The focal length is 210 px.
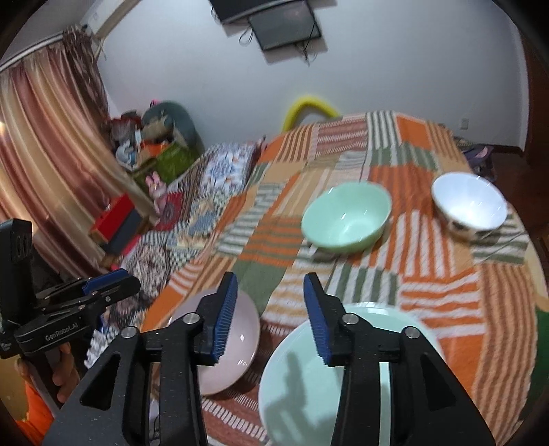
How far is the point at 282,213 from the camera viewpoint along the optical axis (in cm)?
45.2

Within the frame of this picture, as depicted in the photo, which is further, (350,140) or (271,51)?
(271,51)

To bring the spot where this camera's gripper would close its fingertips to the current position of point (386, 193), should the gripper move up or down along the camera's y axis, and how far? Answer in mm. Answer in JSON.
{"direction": "up", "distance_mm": 90}

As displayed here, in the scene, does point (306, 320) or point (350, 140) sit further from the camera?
point (350, 140)

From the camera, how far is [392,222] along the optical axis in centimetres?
29.9

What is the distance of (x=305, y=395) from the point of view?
0.173 metres

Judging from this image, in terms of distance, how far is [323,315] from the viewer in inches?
3.22

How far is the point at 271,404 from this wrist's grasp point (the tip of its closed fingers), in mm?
155

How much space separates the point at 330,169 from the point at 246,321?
1.380ft

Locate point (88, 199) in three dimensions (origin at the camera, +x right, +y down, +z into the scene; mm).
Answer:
(-1379, -224, 1182)

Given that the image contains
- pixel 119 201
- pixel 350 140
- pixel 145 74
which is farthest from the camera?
pixel 145 74

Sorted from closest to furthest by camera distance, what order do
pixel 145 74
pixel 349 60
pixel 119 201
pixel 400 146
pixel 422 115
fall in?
pixel 400 146
pixel 119 201
pixel 349 60
pixel 422 115
pixel 145 74

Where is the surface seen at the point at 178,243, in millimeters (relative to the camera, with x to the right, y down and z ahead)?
(-314, 51, 695)

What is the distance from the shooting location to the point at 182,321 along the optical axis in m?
0.073

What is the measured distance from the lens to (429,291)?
0.674 ft

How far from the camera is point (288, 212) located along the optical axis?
1.472 ft

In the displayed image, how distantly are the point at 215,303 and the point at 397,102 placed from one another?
1630mm

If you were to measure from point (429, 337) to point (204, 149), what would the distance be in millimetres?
1906

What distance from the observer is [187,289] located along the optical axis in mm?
445

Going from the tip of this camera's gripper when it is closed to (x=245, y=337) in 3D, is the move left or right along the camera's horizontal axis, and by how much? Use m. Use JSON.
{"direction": "left", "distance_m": 0.032}

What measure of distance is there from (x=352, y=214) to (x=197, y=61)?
62.76 inches

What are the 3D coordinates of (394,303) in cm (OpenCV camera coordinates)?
(15.2, 9.1, 21.2)

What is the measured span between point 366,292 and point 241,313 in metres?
0.167

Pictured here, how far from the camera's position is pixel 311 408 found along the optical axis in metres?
0.159

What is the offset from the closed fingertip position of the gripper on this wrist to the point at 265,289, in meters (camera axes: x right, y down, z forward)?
(-0.006, 0.060, 0.197)

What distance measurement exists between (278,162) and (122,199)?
2.713ft
